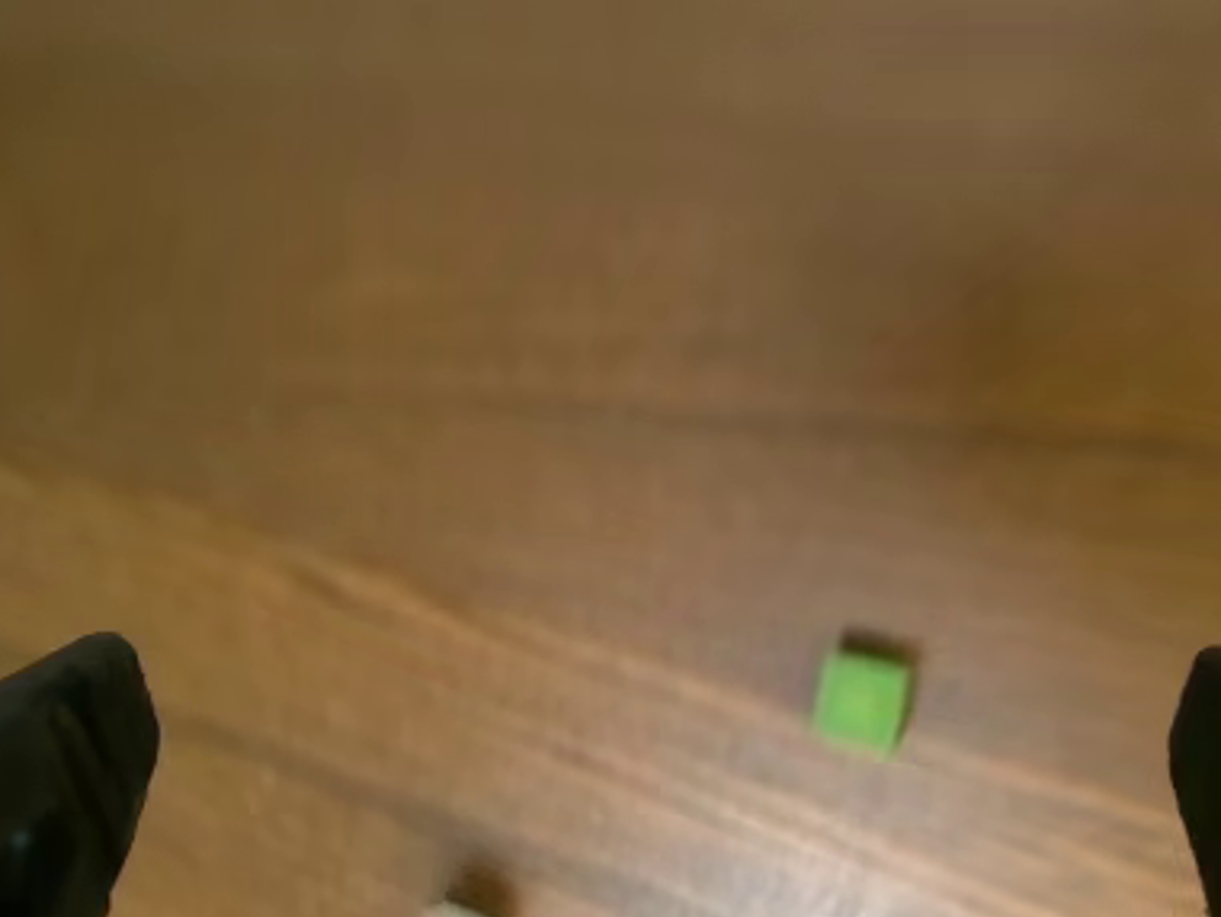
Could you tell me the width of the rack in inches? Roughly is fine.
Not in view.
How far from the camera would you say the green cube is in inches? Roughly is fine.
13 inches.
